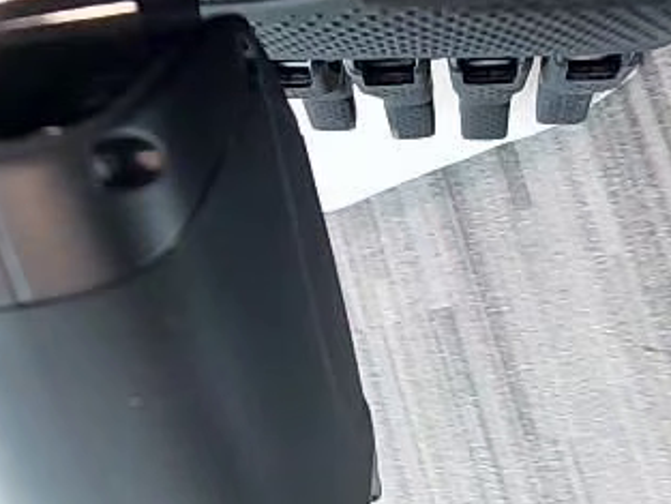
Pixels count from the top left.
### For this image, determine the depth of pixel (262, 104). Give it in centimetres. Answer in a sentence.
The distance between the lens and pixel (262, 104) is 6 centimetres.

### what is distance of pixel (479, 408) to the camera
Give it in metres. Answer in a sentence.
In this image, the depth of pixel (479, 408) is roughly 0.73 metres.

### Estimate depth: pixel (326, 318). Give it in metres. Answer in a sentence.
Looking through the camera, pixel (326, 318) is about 0.07 metres away.

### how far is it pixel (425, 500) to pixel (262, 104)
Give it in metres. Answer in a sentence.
The distance from pixel (425, 500) to pixel (262, 104) is 0.79 metres.

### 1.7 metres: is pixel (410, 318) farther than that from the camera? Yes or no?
no

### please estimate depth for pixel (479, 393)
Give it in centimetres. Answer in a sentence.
Seen from the camera, pixel (479, 393) lies at a depth of 73 centimetres.

